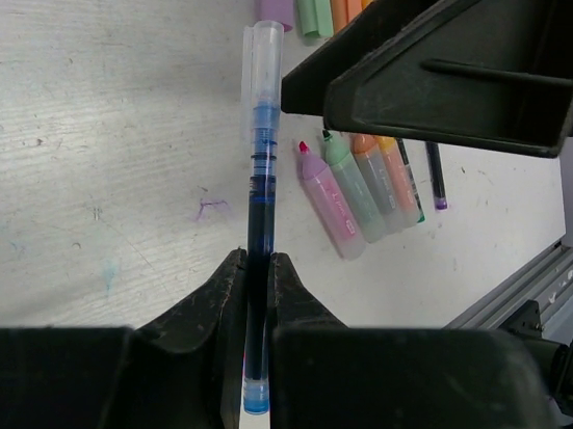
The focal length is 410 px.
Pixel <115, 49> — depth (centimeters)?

22.2 cm.

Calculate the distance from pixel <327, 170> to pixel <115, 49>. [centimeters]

16.0 cm.

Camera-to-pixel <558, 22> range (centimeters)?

13.2 cm.

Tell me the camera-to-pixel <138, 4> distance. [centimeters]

22.9 cm.

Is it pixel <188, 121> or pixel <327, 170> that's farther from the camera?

Pixel <327, 170>.

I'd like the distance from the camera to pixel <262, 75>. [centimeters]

14.8 cm.

